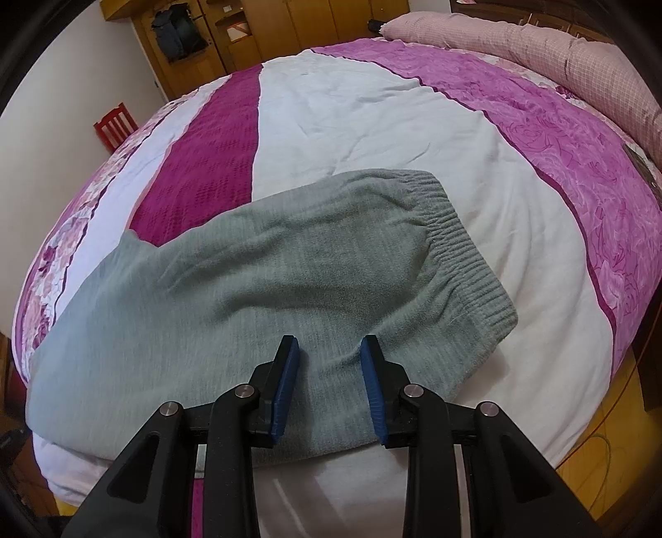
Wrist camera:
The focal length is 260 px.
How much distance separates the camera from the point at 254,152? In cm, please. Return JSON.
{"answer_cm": 25.8}

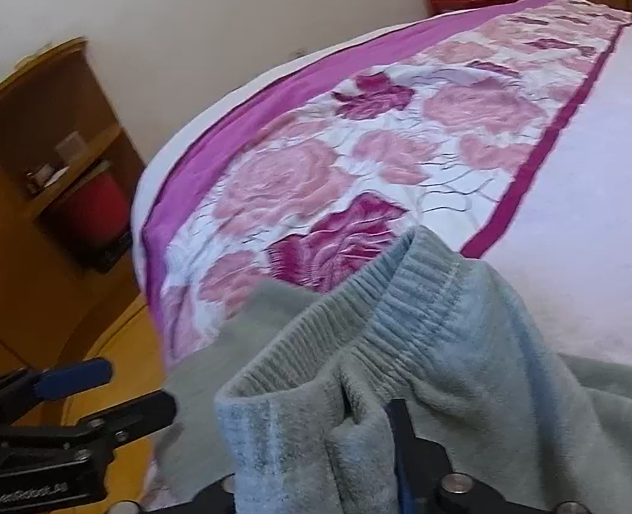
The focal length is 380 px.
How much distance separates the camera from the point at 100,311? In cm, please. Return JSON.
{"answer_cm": 112.8}

